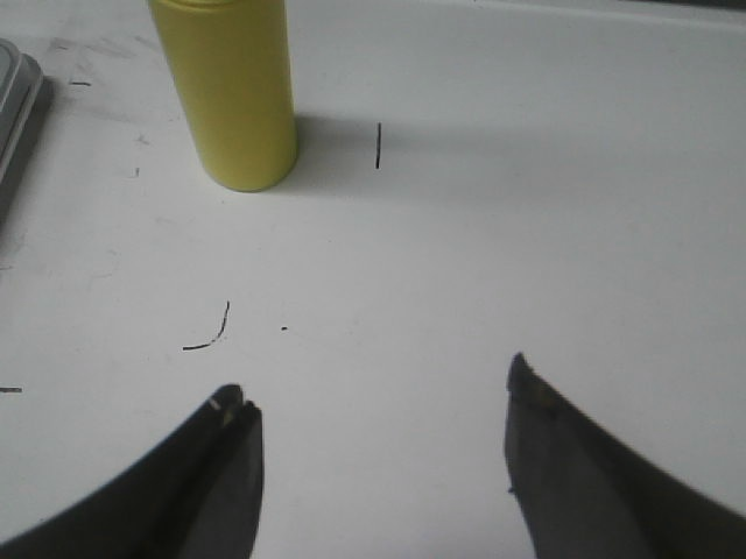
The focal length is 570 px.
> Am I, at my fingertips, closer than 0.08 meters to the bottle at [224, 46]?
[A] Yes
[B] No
[B] No
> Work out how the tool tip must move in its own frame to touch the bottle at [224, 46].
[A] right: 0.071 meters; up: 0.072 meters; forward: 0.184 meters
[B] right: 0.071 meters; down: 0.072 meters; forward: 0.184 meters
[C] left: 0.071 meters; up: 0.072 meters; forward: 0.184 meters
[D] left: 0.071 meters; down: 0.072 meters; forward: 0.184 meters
[C] left: 0.071 meters; up: 0.072 meters; forward: 0.184 meters
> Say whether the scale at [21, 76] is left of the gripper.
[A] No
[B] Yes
[B] Yes
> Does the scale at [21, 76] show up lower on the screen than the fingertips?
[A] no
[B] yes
[A] no
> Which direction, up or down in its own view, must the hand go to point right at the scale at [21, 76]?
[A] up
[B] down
[A] up
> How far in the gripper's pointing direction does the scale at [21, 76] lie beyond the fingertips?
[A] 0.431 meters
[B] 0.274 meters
[B] 0.274 meters
